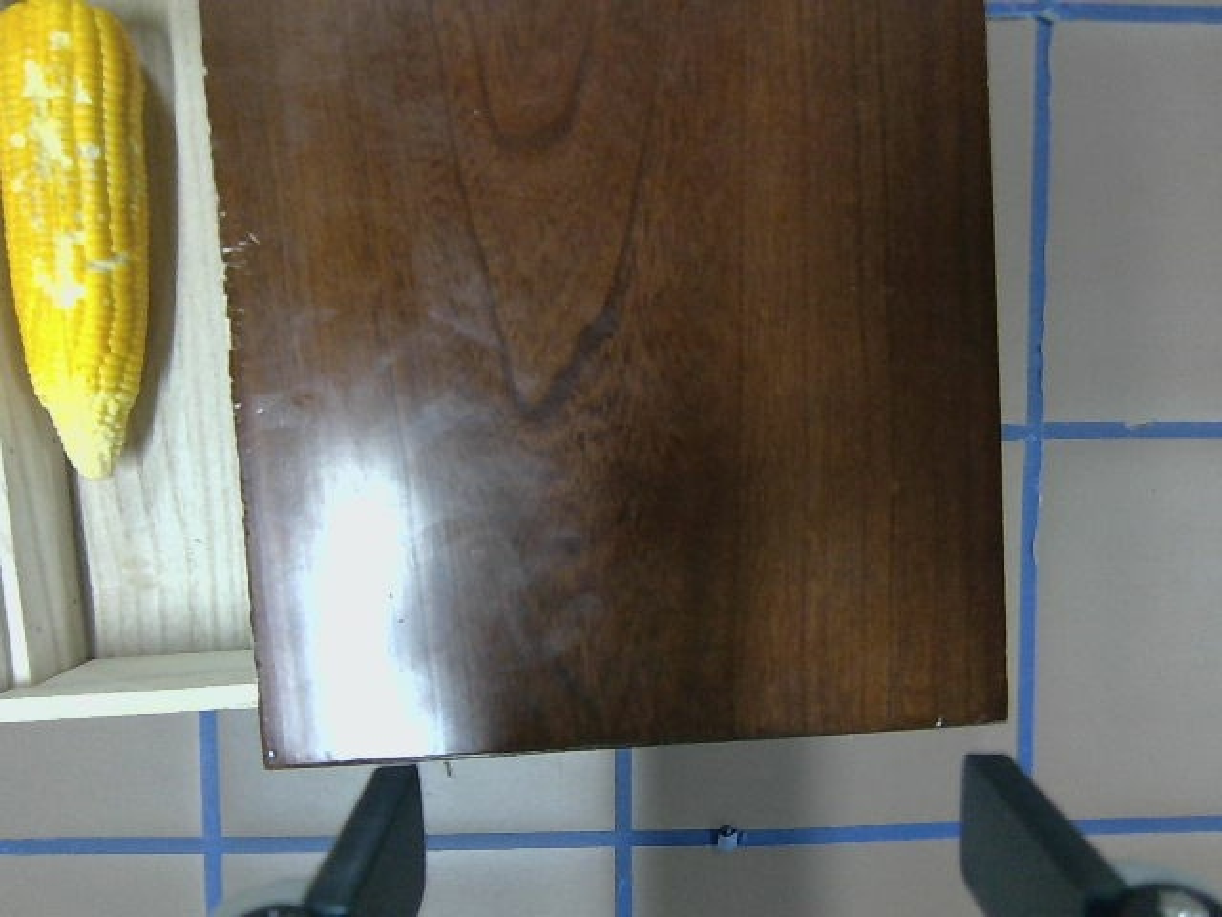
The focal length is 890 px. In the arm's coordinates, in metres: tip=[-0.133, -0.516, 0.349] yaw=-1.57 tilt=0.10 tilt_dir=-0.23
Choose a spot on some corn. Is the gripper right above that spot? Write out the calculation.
Corn: at (75, 232)
Spot straight below the gripper: (647, 623)
Error right in the image ≈ -0.210 m
Error up in the image ≈ 0.145 m
Image right, in the arm's axes = (cos(yaw), sin(yaw)) = (cos(-1.57), sin(-1.57)) = (0.001, -1.000)
Image up, in the arm's axes = (-sin(yaw), cos(yaw)) = (1.000, 0.001)
Move = error right × image right + error up × image up = -0.210 × (0.001, -1.000) + 0.145 × (1.000, 0.001) = (0.145, 0.210) m
New position = tip + move = (-0.133, -0.516) + (0.145, 0.210) = (0.012, -0.306) m
Length of the move = √(0.145² + 0.210²) = 0.255 m
Lined up (within 0.02 m)? 0.255 ≥ 0.02, so no
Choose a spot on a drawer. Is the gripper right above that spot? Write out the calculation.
Drawer: at (163, 556)
Spot straight below the gripper: (647, 623)
Error right in the image ≈ -0.210 m
Error up in the image ≈ 0.016 m
Image right, in the arm's axes = (cos(yaw), sin(yaw)) = (cos(-1.57), sin(-1.57)) = (0.001, -1.000)
Image up, in the arm's axes = (-sin(yaw), cos(yaw)) = (1.000, 0.001)
Move = error right × image right + error up × image up = -0.210 × (0.001, -1.000) + 0.016 × (1.000, 0.001) = (0.016, 0.210) m
New position = tip + move = (-0.133, -0.516) + (0.016, 0.210) = (-0.117, -0.306) m
Length of the move = √(0.016² + 0.210²) = 0.211 m
Lined up (within 0.02 m)? 0.211 ≥ 0.02, so no
